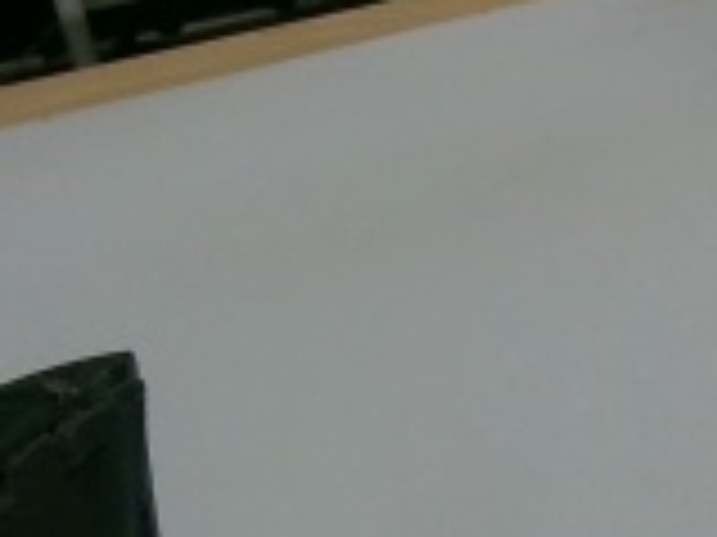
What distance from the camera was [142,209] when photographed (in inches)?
13.54

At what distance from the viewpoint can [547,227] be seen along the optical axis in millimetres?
308

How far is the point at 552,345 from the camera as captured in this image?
25.8 cm

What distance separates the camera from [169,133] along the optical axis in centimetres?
39.4

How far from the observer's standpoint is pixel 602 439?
22.5 cm

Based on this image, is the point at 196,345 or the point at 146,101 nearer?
the point at 196,345

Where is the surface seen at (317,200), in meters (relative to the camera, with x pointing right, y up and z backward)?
(-0.012, 0.022, -0.338)

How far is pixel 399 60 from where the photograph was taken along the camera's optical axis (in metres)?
0.436

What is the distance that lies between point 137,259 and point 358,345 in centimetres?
8.6

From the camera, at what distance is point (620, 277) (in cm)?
28.0

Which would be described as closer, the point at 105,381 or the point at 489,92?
the point at 105,381

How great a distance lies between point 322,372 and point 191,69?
267 millimetres

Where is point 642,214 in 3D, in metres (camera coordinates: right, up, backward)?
(0.092, 0.018, -0.309)

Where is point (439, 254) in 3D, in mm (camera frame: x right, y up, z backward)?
(26, 4, -301)

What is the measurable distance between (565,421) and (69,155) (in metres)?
0.228

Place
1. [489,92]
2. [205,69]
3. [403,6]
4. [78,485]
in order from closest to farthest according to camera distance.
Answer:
[78,485] → [489,92] → [205,69] → [403,6]

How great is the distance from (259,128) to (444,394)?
0.576 feet

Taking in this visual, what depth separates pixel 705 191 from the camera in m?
0.315

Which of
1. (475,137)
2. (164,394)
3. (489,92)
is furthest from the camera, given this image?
(489,92)

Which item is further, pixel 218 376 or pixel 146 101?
pixel 146 101

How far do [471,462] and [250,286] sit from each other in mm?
100

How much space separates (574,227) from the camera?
1.004ft

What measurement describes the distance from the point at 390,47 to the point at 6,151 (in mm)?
163
